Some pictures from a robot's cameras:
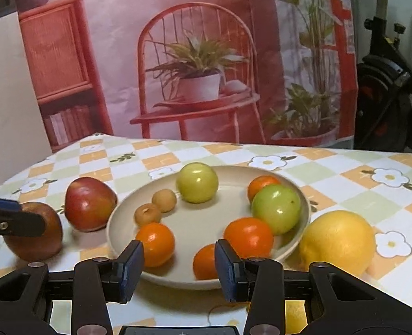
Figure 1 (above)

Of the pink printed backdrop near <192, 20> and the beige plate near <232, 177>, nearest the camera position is the beige plate.
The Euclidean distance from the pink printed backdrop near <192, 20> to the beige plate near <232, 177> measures 71.0 centimeters.
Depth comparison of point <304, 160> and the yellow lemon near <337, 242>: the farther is point <304, 160>.
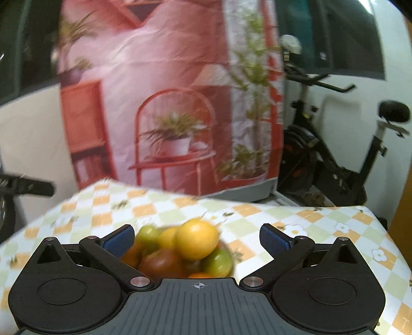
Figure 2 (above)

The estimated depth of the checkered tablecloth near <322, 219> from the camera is 37.3 centimeters.
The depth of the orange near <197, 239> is 23.5 centimeters.
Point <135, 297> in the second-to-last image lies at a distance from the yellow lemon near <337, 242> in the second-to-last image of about 16.2 centimeters.
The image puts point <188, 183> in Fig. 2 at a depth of 105.1 centimeters.
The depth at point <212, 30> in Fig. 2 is 78.0 centimeters.
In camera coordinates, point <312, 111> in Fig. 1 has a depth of 113.8 centimeters.
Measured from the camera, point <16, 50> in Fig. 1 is 94.7 centimeters away.
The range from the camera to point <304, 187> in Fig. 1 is 35.2 centimeters.
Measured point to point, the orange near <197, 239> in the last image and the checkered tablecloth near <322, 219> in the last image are 32.3 centimeters apart.
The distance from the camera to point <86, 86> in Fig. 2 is 67.6 centimeters.
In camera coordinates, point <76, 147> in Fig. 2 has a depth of 75.0 centimeters.
